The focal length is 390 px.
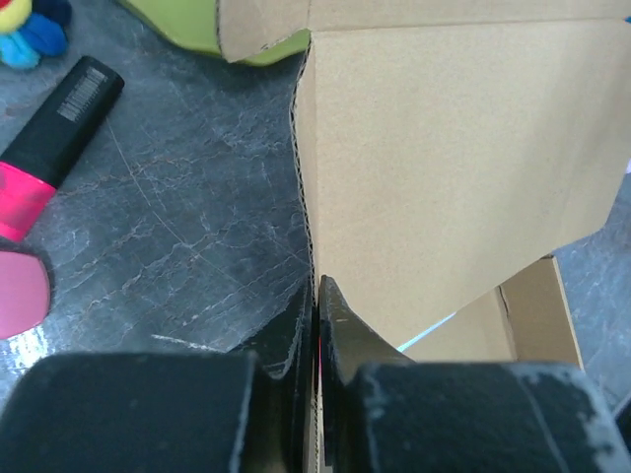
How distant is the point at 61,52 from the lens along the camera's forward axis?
0.206 m

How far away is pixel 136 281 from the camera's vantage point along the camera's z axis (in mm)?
225

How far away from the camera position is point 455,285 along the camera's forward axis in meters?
0.247

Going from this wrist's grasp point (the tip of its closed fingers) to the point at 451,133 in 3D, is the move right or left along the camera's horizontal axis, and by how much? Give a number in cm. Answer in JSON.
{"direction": "right", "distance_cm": 6.8}

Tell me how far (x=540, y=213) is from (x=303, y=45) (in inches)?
8.15

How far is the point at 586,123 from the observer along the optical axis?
26.9 centimetres

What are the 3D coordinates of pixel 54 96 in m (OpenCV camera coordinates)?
(-0.138, -0.073, 0.198)

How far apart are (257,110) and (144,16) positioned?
0.085 m

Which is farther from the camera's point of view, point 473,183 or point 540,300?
point 540,300

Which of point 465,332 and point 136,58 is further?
point 465,332

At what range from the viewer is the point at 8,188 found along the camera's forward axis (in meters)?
0.184

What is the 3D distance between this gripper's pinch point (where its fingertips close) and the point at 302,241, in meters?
0.134

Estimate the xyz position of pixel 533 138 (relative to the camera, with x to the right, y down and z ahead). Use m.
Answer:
(0.133, -0.062, 0.240)

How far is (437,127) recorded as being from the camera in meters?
0.191

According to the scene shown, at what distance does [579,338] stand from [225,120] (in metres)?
0.483

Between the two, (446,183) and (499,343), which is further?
(499,343)

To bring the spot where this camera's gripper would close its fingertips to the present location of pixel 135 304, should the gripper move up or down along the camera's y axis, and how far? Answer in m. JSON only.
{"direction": "down", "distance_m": 0.021}

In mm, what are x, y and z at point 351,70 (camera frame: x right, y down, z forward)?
(12, -67, 155)

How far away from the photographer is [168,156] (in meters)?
0.237

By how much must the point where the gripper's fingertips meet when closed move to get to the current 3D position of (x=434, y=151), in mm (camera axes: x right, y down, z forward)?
(59, -62, 46)

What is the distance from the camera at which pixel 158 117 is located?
0.235 meters

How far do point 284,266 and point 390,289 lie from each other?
9.0 centimetres

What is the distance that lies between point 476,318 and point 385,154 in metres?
0.254

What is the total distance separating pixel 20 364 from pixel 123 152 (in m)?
0.124

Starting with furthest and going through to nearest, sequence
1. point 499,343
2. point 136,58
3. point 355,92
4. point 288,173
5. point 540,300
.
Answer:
point 499,343, point 540,300, point 288,173, point 136,58, point 355,92

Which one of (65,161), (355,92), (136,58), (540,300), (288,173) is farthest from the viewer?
(540,300)

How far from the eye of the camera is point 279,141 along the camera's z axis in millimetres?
276
